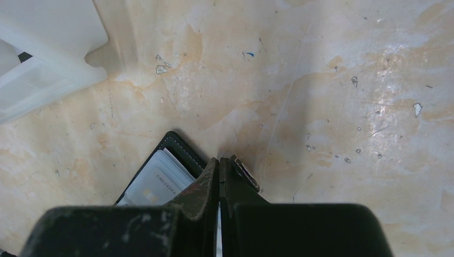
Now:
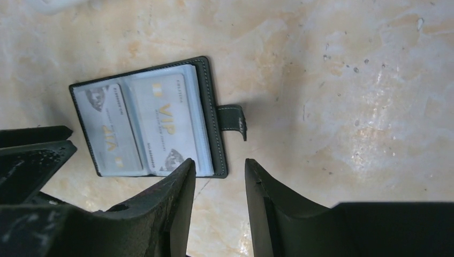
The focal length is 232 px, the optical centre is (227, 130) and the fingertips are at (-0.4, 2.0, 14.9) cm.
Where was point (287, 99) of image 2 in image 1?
[272, 191]
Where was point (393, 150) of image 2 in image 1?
[408, 244]
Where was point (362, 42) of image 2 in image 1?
[349, 131]
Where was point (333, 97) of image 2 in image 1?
[325, 189]
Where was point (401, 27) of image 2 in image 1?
[395, 114]
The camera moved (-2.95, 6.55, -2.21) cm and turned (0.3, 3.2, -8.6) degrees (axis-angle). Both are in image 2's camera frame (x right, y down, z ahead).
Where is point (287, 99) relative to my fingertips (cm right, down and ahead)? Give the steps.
Match in image 1: (272, 191)
Lens distortion: small
Without the rotation = (272, 191) rotated by (-0.3, -3.2, 8.6) degrees = (249, 197)
Parallax in y = 197 − 99 = 98 px
Pixels from centre = 197 − 130 = 67 px
Depth = (focal length × move down − pixels from centre × move ahead) ÷ parallax = (232 × 6.55 − 67 × (-2.21)) ÷ 98 = (1519.6 − (-148.07)) ÷ 98 = 1667.67 ÷ 98 = 17.0 cm
Right of the camera = (x − centre x) × depth ÷ focal length = (287 − 227) × 17.0 ÷ 232 = 4.4 cm
Down from the camera = (y − centre y) × depth ÷ focal length = (99 − 130) × 17.0 ÷ 232 = -2.3 cm
Offset = (right, down, depth) − fingertips = (4.4, -2.3, 17.0) − (-0.4, 2.0, 14.9) = (4.8, -4.3, 2.1) cm
Would closing now pinch that exact spot? no
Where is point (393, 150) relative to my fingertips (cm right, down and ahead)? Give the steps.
Match in image 1: (408, 244)
Lens distortion: small
Without the rotation = (408, 244) rotated by (-0.3, -3.2, 8.6) degrees = (370, 265)
Parallax in y = 265 − 150 = 115 px
Pixels from centre = 265 − 130 = 135 px
Depth = (focal length × move down − pixels from centre × move ahead) ÷ parallax = (232 × 6.55 − 135 × (-2.21)) ÷ 115 = (1519.6 − (-298.35)) ÷ 115 = 1817.95 ÷ 115 = 15.8 cm
Right of the camera ≈ 11.5 cm
Down from the camera ≈ 1.4 cm
Offset = (right, down, depth) − fingertips = (11.5, 1.4, 15.8) − (-0.4, 2.0, 14.9) = (11.9, -0.6, 0.9) cm
Would closing now pinch that exact spot? no
